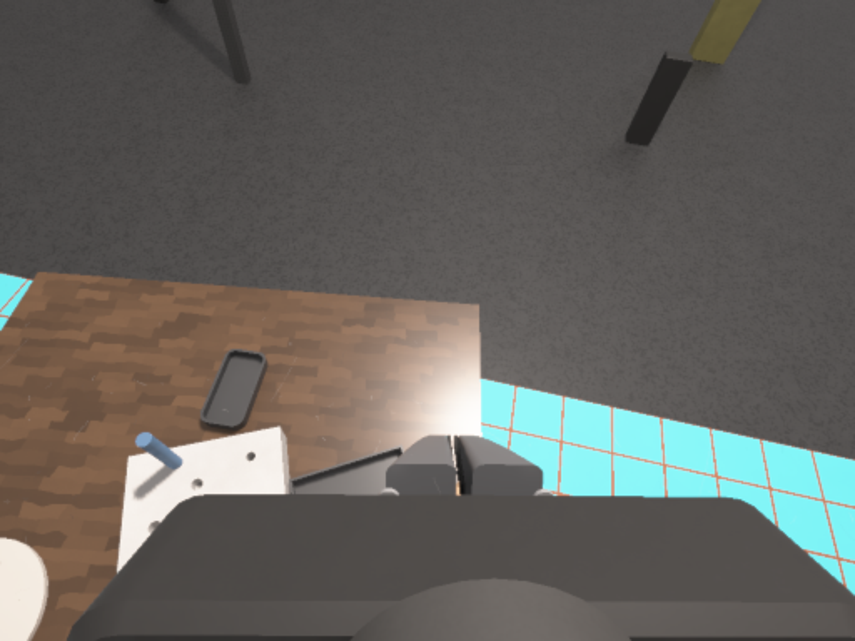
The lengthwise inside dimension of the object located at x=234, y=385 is 63 mm.
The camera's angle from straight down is 33°.
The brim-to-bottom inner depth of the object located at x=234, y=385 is 8 mm.
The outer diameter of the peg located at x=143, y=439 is 9 mm.
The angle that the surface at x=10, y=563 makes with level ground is 0°.
